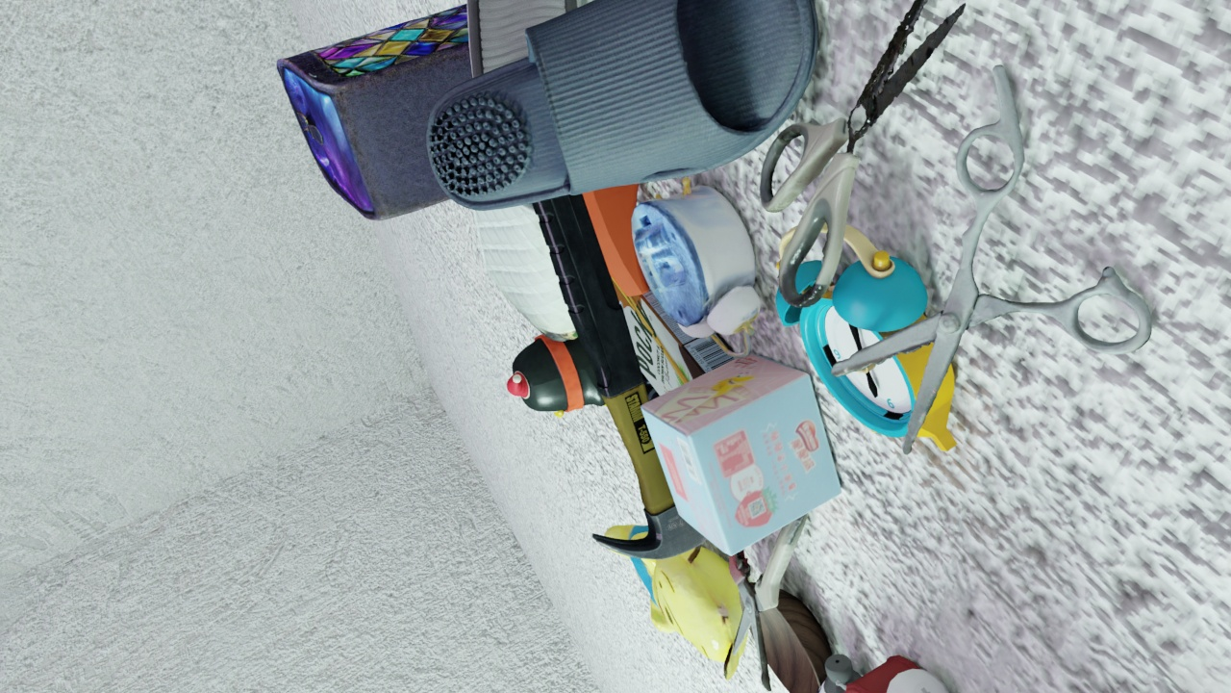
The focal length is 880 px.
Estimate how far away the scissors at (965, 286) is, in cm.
36.4
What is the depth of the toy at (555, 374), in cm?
98.1
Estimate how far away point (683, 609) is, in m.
0.881
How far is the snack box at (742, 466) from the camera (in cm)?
60.0
